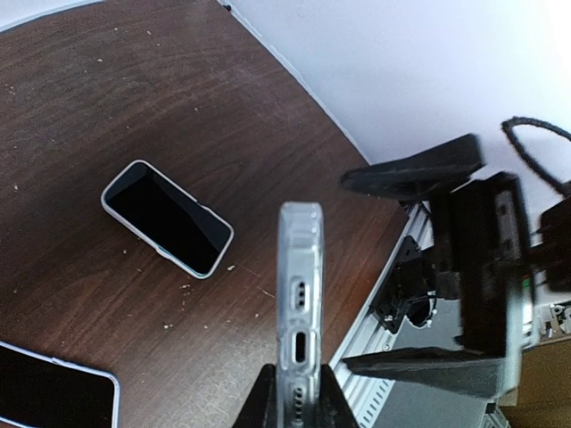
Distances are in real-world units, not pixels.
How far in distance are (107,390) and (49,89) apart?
37.0 cm

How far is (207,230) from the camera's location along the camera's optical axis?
1.106 ft

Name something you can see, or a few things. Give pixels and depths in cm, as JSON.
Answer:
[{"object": "cased phone", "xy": [298, 285], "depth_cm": 7.0}]

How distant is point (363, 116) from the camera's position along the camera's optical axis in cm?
58.9

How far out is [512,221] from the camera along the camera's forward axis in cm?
13.5

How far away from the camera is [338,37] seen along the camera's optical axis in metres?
0.517

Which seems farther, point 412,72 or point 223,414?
point 412,72

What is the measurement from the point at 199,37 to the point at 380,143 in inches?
16.54

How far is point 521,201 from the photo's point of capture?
13.3cm

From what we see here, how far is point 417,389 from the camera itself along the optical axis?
1.439 feet

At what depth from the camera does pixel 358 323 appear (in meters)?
0.424

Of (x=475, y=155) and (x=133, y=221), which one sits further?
(x=133, y=221)

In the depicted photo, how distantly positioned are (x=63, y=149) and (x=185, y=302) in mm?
232

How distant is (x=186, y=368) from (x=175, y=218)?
164 millimetres

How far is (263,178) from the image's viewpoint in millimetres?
423

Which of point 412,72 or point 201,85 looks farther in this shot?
point 412,72

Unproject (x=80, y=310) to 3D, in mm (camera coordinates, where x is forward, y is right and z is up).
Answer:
(237, -210, -86)

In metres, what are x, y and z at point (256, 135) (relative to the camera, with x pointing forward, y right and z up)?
(0.445, -0.057, 0.135)
